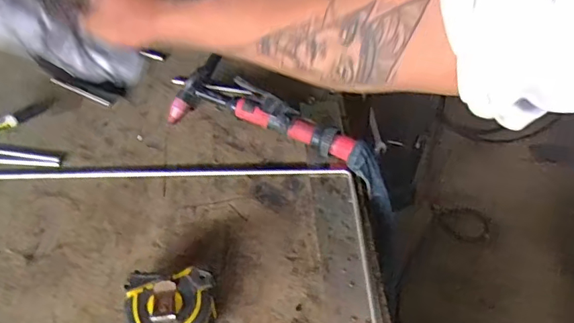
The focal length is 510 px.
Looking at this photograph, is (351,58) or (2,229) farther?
(2,229)

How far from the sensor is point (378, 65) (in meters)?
0.33

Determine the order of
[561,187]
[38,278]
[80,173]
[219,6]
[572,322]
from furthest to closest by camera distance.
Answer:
1. [561,187]
2. [572,322]
3. [80,173]
4. [38,278]
5. [219,6]

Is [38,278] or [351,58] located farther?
[38,278]

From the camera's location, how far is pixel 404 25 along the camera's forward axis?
1.013ft

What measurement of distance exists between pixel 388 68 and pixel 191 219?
25.3 centimetres

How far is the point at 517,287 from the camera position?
127.7 cm

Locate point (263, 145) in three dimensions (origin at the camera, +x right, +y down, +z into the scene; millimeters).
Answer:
(-26, -17, 550)

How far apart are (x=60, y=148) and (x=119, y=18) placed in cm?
18.9

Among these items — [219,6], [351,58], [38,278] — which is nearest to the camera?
[351,58]

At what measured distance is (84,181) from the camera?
51.3cm

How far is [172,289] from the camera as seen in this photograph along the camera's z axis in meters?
0.40

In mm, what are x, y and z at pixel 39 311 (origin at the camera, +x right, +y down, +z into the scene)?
(-211, 128, 422)

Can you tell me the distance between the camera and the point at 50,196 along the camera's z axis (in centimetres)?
50.3

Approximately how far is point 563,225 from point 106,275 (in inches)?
55.58

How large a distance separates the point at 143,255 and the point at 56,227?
0.309 ft

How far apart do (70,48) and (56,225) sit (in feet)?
0.58

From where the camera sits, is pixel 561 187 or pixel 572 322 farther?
pixel 561 187

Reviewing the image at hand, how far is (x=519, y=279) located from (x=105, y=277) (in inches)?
45.59

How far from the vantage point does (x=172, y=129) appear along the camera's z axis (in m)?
0.56

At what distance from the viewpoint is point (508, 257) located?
1.35 m

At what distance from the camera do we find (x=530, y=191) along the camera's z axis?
1.42 meters

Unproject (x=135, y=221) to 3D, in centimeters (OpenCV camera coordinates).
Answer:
(-14.8, 5.8, 48.6)
